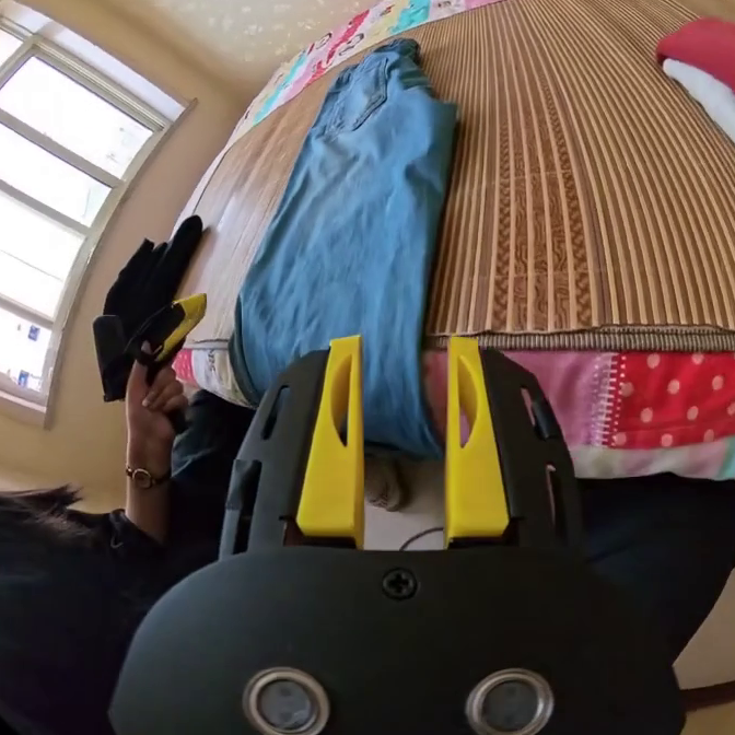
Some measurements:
From the viewpoint of this photo, the spot at pixel (440,83) is thirty centimetres away.
In camera coordinates, the spot at pixel (329,118) has a depth of forty centimetres.
Between the spot at pixel (340,327) and the spot at pixel (657,286), the one more in the foreground is the spot at pixel (657,286).
The range from the camera to the spot at pixel (229,579) is five centimetres.
Seen from the camera, the spot at pixel (288,275) lies at a depth of thirty-two centimetres.
